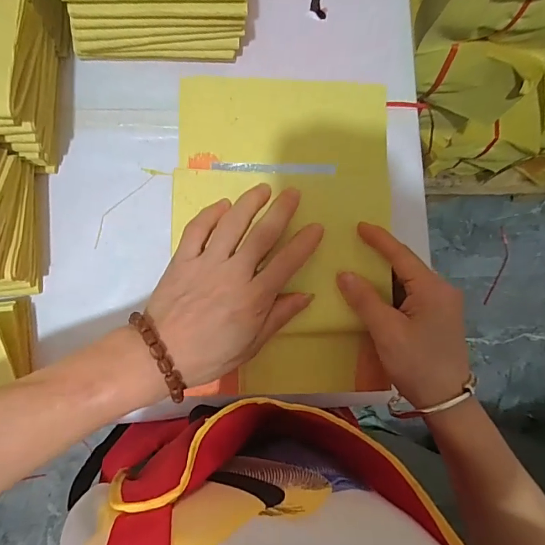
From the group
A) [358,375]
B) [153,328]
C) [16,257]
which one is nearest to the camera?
[153,328]

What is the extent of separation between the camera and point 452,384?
0.824 feet

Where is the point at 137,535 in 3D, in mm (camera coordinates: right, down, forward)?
(-55, 108, 170)

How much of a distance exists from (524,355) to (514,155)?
2.401 feet

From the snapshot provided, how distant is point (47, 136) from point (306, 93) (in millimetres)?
263

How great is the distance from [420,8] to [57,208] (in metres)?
0.604

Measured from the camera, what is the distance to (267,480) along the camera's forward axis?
220 millimetres

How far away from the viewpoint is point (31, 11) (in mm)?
361

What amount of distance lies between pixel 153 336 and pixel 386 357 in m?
0.144

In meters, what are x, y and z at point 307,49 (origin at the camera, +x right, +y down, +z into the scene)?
(0.040, -0.257, 0.479)

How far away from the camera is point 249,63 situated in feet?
1.522

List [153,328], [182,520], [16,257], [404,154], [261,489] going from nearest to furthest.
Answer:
[182,520], [261,489], [153,328], [16,257], [404,154]

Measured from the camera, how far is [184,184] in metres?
0.296

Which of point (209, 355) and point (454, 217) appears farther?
point (454, 217)

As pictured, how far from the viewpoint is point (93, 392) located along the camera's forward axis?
0.229m

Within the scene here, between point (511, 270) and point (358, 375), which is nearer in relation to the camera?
point (358, 375)

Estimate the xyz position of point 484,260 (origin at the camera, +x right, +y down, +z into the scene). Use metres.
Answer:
(0.736, -0.041, 1.441)

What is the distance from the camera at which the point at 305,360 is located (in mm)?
308

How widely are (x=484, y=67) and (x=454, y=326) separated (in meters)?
0.584

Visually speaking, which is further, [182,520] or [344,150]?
[344,150]

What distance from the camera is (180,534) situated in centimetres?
17.1

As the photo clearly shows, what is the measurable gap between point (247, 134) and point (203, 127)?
3.3 cm

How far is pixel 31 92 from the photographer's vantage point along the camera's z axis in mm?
360
